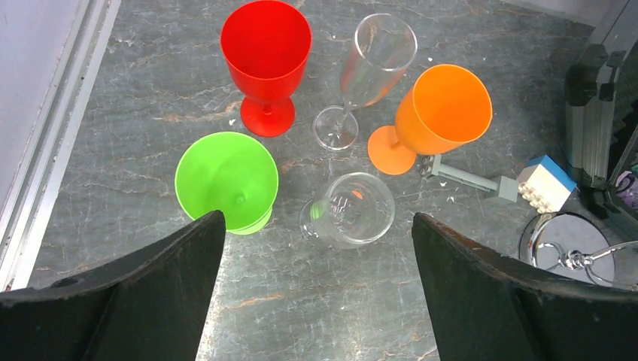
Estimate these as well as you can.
To crop the orange goblet out of this picture while leaving the blue-and-white block at (545, 184) in, which edge, right or left, should the crop come from? Format: JSON
Answer: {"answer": "left"}
Sweeping a ruler's edge top-to-bottom across the picture, which object does it meet first, the orange goblet or the blue-and-white block at (545, 184)? Format: JSON
Answer: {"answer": "the orange goblet"}
If you subtract the horizontal image position of the orange goblet from that of the blue-and-white block at (545, 184), measured from the left edge, is the result positive? Format: JSON
Answer: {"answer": "yes"}
